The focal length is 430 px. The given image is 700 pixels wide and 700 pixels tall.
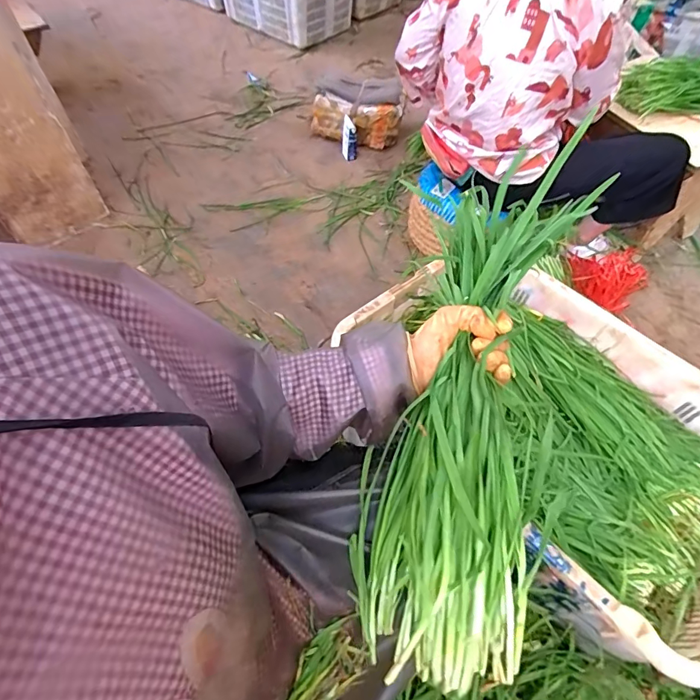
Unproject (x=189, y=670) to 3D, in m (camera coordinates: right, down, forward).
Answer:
(-0.093, 0.184, 0.249)

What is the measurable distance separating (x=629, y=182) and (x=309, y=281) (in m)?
0.874

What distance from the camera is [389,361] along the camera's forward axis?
0.416 m

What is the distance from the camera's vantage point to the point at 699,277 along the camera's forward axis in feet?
4.660

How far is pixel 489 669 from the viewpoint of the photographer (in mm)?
382

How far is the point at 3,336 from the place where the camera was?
0.188m

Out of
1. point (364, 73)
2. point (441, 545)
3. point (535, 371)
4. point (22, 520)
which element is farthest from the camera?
point (364, 73)

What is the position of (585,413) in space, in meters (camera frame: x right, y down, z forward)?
(0.398, 0.107, 0.726)

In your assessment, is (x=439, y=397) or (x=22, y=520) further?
(x=439, y=397)

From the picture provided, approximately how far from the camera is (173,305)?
30.6cm

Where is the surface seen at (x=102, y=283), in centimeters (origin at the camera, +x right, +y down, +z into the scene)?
(-15.0, -4.1, 25.8)

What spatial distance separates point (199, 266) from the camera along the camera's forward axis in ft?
4.445

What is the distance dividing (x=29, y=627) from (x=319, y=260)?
1.261 meters

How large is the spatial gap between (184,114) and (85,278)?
185.8 cm

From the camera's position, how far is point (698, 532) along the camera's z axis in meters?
0.678

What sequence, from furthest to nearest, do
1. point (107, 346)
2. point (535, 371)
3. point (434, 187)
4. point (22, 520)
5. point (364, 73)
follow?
point (364, 73) > point (434, 187) > point (535, 371) > point (107, 346) > point (22, 520)

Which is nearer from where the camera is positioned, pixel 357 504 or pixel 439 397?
pixel 439 397

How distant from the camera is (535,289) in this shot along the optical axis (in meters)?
0.888

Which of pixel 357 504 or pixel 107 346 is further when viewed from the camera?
pixel 357 504

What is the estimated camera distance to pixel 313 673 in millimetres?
440

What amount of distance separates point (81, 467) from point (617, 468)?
2.472 ft

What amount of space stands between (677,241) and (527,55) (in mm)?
1038

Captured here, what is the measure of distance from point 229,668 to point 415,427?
238 millimetres
